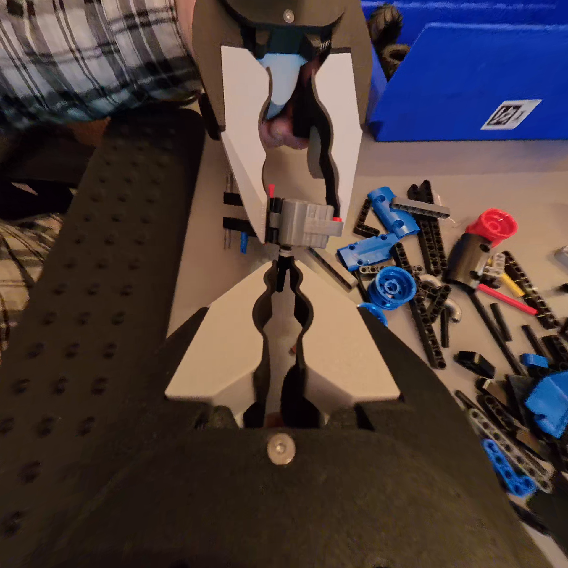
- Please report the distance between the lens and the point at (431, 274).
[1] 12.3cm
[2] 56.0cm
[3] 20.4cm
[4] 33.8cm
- [3]
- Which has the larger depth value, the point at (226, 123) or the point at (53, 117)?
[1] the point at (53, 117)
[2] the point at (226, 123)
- [1]
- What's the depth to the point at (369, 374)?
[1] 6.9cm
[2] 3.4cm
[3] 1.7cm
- [1]
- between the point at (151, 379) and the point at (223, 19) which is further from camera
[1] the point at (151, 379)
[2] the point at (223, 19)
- [2]
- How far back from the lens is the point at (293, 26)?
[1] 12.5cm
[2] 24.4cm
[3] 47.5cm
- [1]
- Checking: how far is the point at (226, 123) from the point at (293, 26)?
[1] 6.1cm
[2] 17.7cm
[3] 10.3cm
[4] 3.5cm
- [1]
